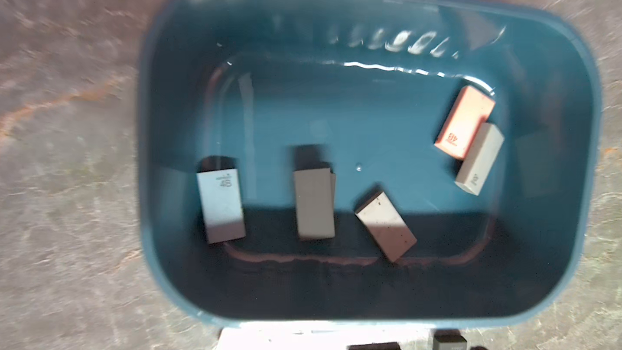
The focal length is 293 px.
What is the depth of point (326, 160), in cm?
21.0
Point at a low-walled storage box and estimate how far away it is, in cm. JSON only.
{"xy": [145, 120], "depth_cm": 13.5}
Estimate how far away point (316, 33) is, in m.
0.18
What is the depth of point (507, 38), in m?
0.17
